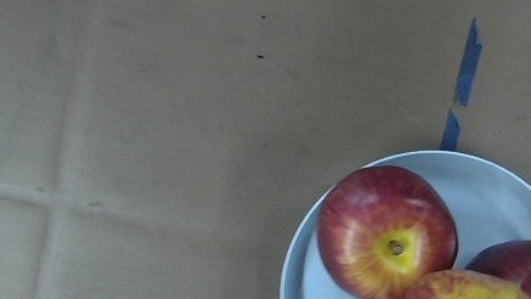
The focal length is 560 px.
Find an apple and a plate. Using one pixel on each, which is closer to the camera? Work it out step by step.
Apple: at (385, 227), depth ≈ 29.0 cm
Plate: at (496, 209), depth ≈ 35.5 cm
Depths: 29.0 < 35.5
Closer: apple
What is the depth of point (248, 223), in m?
0.362
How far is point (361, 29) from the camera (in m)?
0.347
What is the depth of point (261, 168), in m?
0.358
